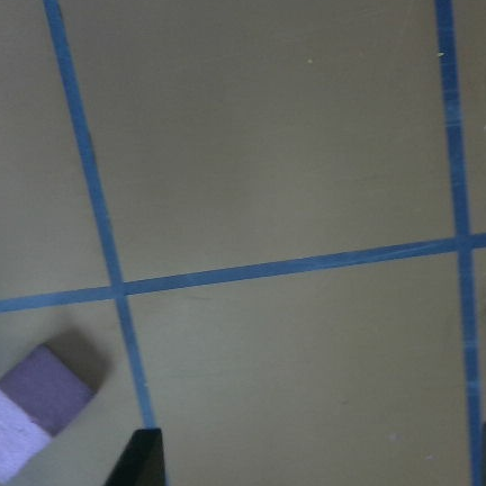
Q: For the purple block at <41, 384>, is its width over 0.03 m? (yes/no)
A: Yes.
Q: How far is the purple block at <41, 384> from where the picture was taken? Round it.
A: About 0.37 m.
